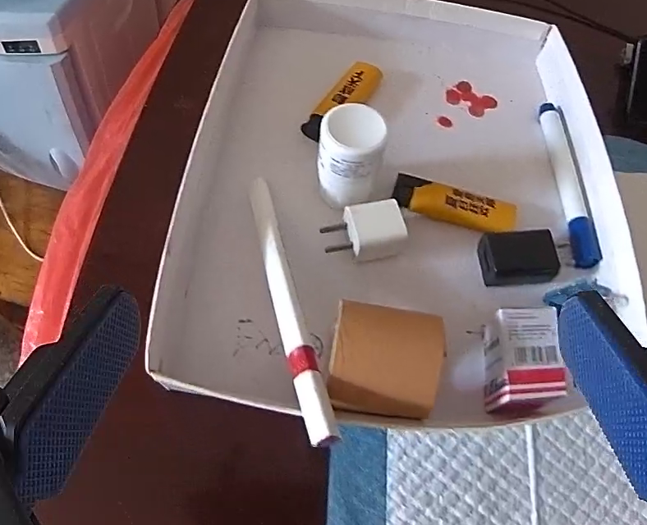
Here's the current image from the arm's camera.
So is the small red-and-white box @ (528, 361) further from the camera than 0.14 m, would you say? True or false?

true

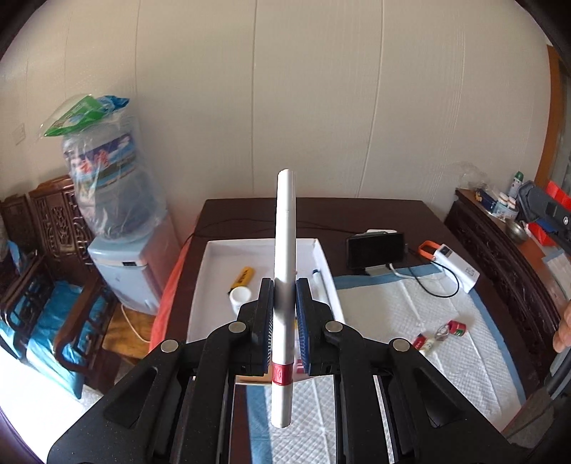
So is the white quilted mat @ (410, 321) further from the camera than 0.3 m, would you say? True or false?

true

